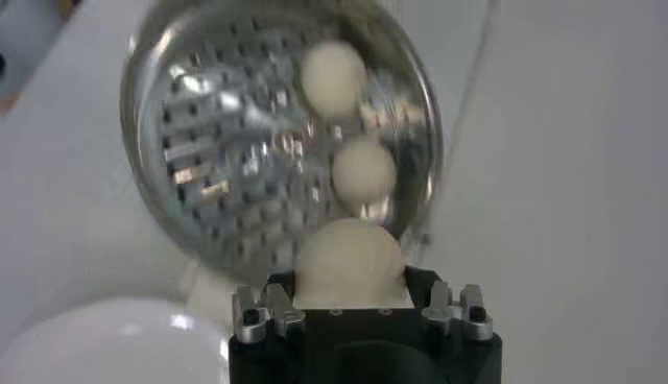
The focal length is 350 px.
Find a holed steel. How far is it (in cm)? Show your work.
Location: (251, 157)
Edges: (124, 141), (442, 141)
Size in pixels = 442 − 124 = 318 px
Real size ≈ 29.3 cm
Distance from the camera = focal length × real size / size in pixels = 350 × 29.3 / 318 = 32.2 cm
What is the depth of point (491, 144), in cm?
59.2
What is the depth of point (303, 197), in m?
0.371
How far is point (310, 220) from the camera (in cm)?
37.3
